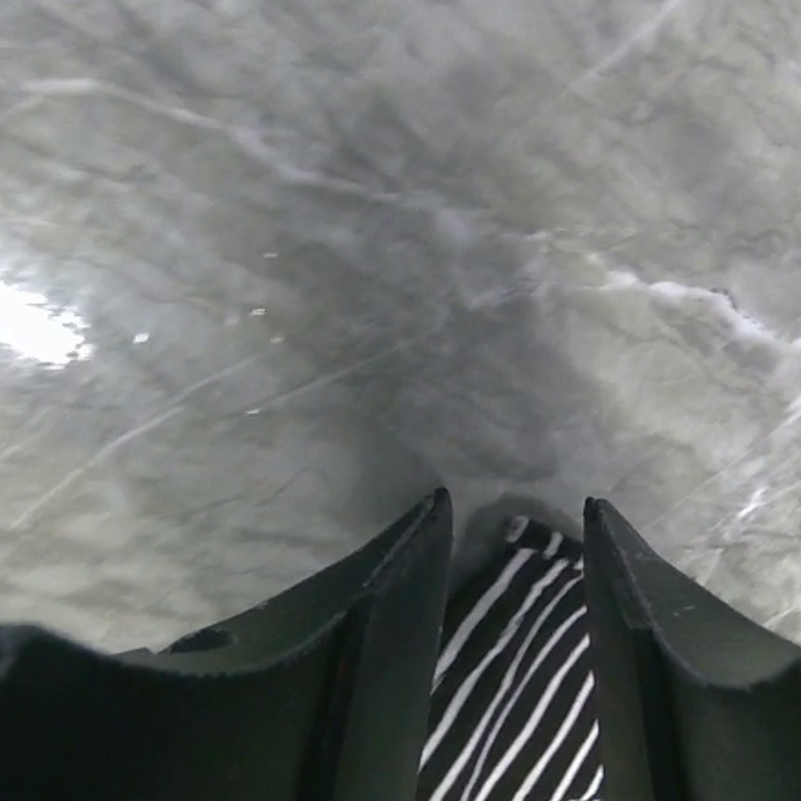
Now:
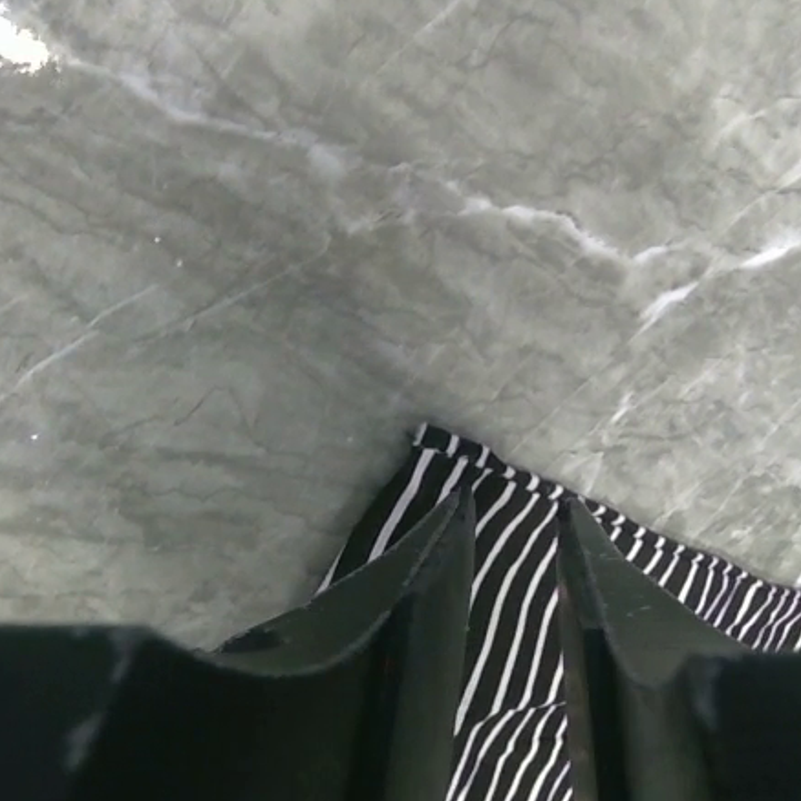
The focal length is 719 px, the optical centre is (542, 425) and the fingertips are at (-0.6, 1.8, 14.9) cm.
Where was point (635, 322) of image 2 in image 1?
[782, 413]
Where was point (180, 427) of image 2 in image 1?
[263, 507]
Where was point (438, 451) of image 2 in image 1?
[536, 551]
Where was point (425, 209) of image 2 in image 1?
[560, 283]
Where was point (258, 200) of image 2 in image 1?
[372, 269]
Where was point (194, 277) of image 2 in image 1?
[293, 351]
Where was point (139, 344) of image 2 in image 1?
[228, 421]
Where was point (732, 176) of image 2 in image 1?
out of view
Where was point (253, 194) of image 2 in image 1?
[366, 263]
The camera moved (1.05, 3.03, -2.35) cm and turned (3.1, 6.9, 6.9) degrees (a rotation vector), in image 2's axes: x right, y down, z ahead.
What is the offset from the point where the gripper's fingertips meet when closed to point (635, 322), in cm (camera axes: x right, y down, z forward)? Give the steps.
Match in image 1: (782, 413)
Lens distortion: small
Without the rotation = (782, 413) rotated by (-3.1, -6.9, -6.9) degrees = (688, 429)
Shift in y = 429 − 322 = 107 px
Pixels from centre = 429 − 425 = 4 px
Depth = (focal length × move down − pixels from centre × move ahead) ÷ shift = (719 × 3.03 − 4 × (-2.35)) ÷ 107 = (2178.57 − (-9.4)) ÷ 107 = 2187.97 ÷ 107 = 20.4 cm
Right of the camera = (x − centre x) × depth ÷ focal length = (635 − 542) × 20.4 ÷ 719 = 2.6 cm
Down from the camera = (y − centre y) × depth ÷ focal length = (322 − 425) × 20.4 ÷ 719 = -2.9 cm
Offset = (right, down, depth) − fingertips = (2.6, -2.9, 20.4) − (-0.6, 1.8, 14.9) = (3.2, -4.7, 5.5) cm
Between the fingers? no
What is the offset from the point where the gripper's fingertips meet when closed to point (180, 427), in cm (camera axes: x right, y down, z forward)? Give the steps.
Match in image 1: (263, 507)
Lens distortion: small
Without the rotation = (263, 507) rotated by (-3.1, -6.9, -6.9) degrees = (170, 593)
Shift in y = 593 − 427 = 166 px
Pixels from centre = 593 − 425 = 168 px
Depth = (focal length × move down − pixels from centre × move ahead) ÷ shift = (719 × 3.03 − 168 × (-2.35)) ÷ 166 = (2178.57 − (-394.8)) ÷ 166 = 2573.37 ÷ 166 = 15.5 cm
Right of the camera = (x − centre x) × depth ÷ focal length = (180 − 542) × 15.5 ÷ 719 = -7.8 cm
Down from the camera = (y − centre y) × depth ÷ focal length = (427 − 425) × 15.5 ÷ 719 = 0.0 cm
Offset = (right, down, depth) − fingertips = (-7.8, 0.0, 15.5) − (-0.6, 1.8, 14.9) = (-7.2, -1.8, 0.6) cm
Between the fingers? no
